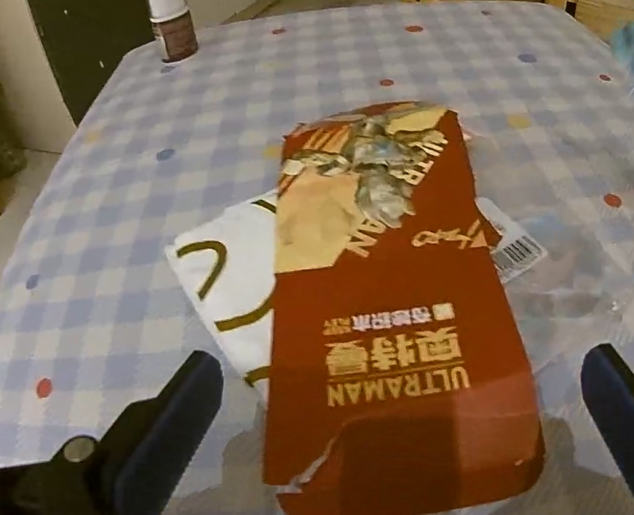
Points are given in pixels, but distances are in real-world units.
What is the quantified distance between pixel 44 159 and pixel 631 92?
1337 millimetres

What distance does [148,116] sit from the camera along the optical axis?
11.18 inches

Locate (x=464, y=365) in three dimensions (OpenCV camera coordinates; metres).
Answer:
(0.042, 0.032, 0.125)

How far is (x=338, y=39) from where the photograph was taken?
1.055 feet

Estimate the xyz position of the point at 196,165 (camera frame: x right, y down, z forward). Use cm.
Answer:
(-6.6, -4.9, 23.5)

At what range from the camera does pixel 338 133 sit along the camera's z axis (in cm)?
20.3

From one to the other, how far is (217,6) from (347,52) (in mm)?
1269

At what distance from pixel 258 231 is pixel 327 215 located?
2.9 centimetres

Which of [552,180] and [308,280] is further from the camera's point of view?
[552,180]

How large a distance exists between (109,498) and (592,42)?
0.419 meters

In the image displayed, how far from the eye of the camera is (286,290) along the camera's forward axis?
6.30 inches

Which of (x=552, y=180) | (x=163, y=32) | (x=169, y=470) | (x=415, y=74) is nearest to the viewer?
(x=169, y=470)

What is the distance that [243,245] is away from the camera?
177 mm

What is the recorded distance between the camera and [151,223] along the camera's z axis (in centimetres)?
21.1

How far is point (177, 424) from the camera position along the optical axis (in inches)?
3.65

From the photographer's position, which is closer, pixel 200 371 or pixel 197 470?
pixel 200 371

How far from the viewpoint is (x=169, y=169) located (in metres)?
0.237
